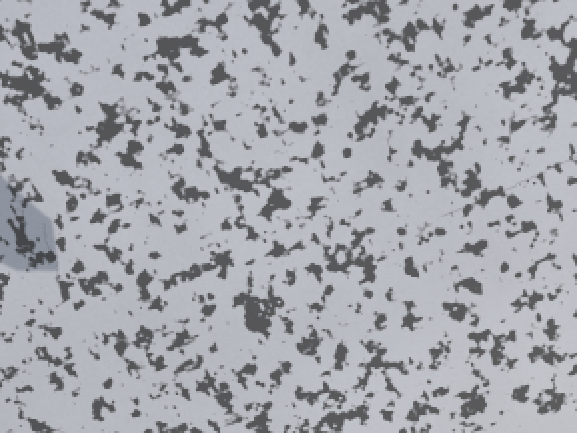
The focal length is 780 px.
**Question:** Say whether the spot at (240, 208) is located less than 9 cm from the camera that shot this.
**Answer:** no

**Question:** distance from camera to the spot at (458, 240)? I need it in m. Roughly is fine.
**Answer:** 0.17 m

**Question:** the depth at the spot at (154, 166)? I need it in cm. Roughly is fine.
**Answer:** 17 cm

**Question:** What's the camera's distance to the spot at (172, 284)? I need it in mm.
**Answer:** 171 mm

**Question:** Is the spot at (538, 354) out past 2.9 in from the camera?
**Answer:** yes

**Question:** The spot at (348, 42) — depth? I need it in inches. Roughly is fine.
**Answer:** 6 in

